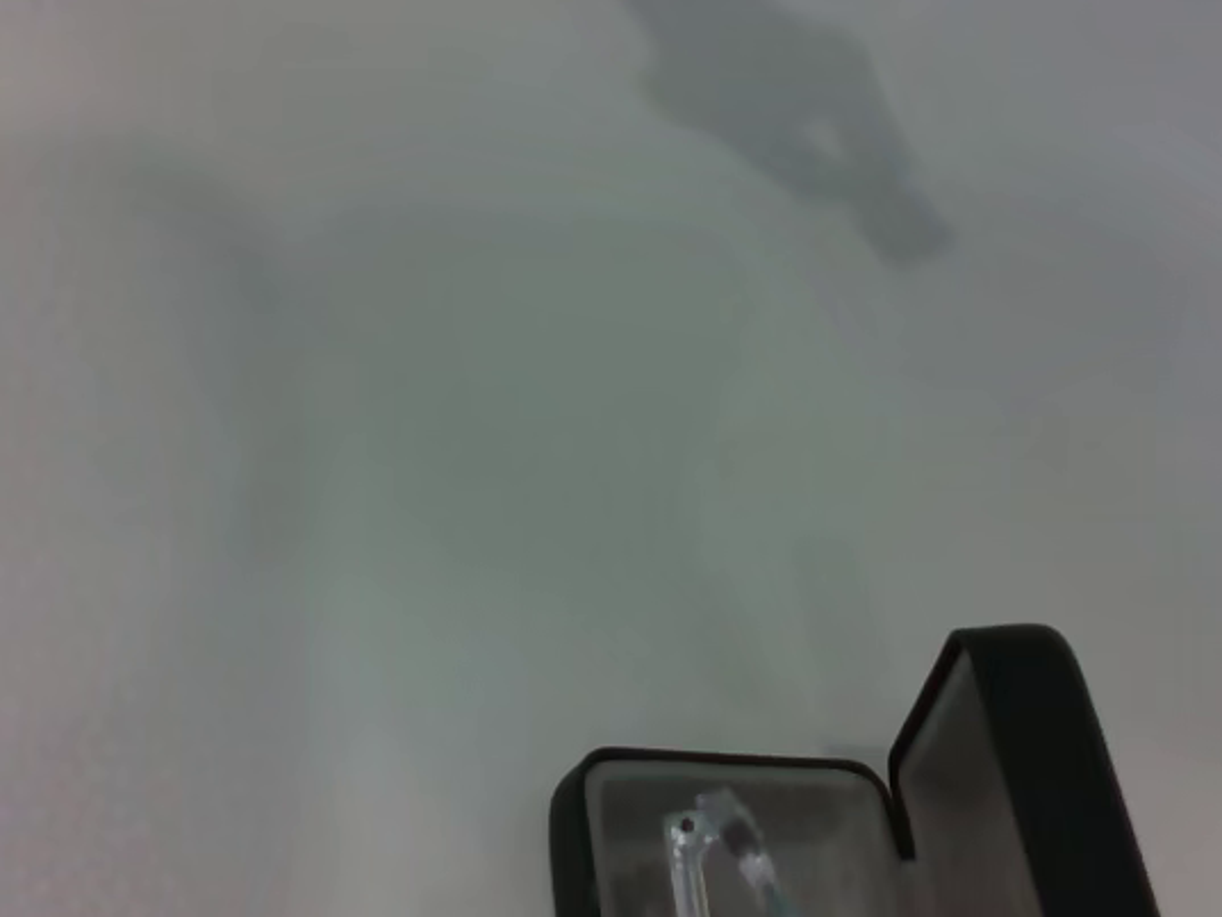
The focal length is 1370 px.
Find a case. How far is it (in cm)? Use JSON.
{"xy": [970, 902], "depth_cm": 21.4}
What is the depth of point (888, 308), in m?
0.338
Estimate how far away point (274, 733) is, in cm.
22.0
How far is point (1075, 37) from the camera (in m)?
0.447
